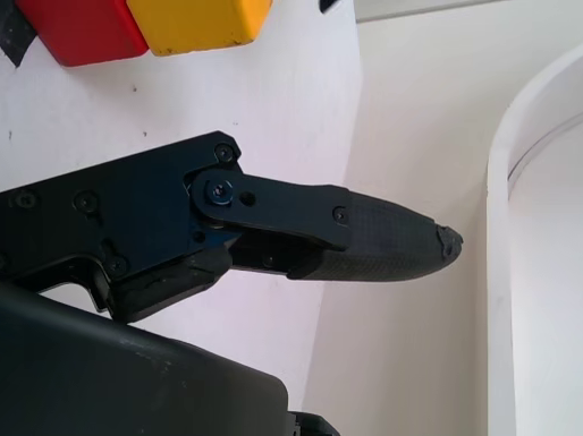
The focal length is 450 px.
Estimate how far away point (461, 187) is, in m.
0.895
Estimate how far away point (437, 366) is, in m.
0.721
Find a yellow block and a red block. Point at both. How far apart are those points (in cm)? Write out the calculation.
Yellow block: at (177, 26), depth ≈ 16.8 cm
Red block: at (84, 32), depth ≈ 18.0 cm
Difference across the image ≈ 4.0 cm
Depth difference = 18.0 − 16.8 = 1.2 cm
Total distance = √(difference across the image² + depth difference²) = √(4.0² + 1.2²) = 4.2 cm
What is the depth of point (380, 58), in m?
1.121
